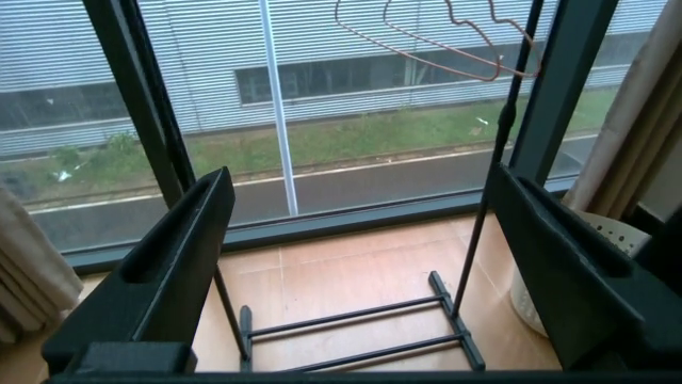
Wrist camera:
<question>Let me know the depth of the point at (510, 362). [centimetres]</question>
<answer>108.8</answer>
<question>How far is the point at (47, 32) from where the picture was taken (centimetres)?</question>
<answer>99.0</answer>
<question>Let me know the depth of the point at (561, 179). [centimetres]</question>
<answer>160.9</answer>
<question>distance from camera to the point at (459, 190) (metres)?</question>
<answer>1.620</answer>
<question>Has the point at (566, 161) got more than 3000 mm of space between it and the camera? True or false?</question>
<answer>false</answer>
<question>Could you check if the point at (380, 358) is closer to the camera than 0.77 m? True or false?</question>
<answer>false</answer>
